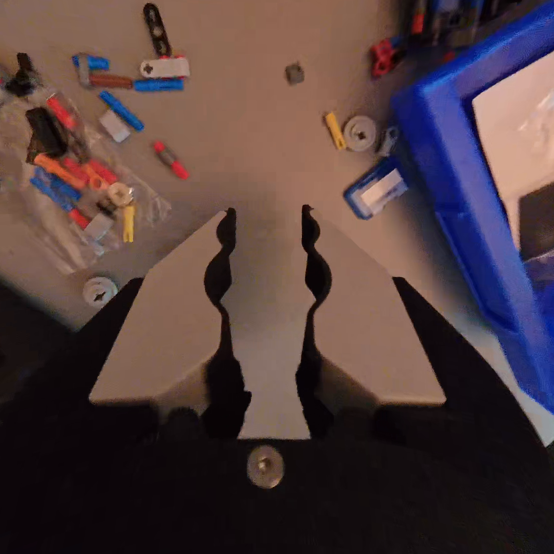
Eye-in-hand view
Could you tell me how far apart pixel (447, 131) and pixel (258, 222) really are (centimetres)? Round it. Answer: Roughly 11 cm in a straight line.
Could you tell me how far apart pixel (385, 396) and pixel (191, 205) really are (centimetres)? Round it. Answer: Roughly 15 cm in a straight line.
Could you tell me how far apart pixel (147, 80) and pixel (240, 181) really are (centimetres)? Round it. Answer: Roughly 7 cm in a straight line.
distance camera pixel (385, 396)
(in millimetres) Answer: I'd say 67 mm.
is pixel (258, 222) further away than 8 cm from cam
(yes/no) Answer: yes
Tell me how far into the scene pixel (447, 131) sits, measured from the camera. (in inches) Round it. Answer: The depth is 5 in.
